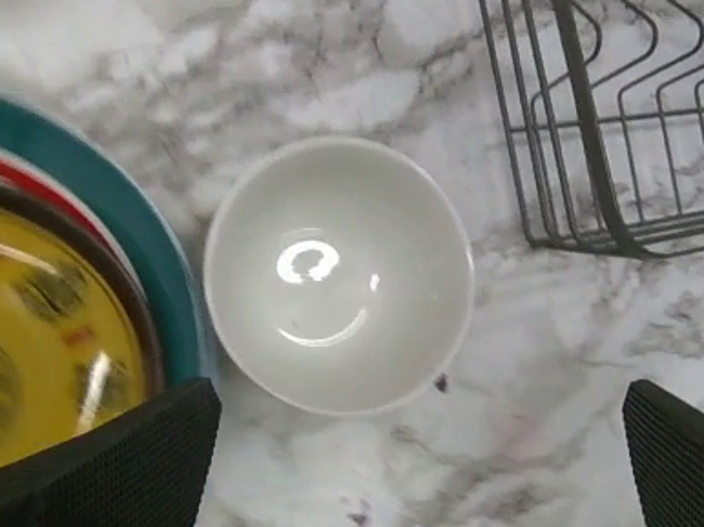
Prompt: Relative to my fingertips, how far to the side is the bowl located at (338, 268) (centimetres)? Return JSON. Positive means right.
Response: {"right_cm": -4.9}

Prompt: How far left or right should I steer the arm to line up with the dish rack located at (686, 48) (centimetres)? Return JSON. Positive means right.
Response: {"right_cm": 16.2}

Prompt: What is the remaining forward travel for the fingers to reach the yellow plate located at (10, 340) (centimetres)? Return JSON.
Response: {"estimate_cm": 7.3}

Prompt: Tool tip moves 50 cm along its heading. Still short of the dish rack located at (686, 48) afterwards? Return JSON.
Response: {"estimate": false}

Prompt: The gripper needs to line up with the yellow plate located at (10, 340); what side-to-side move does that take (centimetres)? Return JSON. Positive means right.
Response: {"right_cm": -15.3}

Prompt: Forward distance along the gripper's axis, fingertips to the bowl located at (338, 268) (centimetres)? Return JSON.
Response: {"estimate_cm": 15.9}

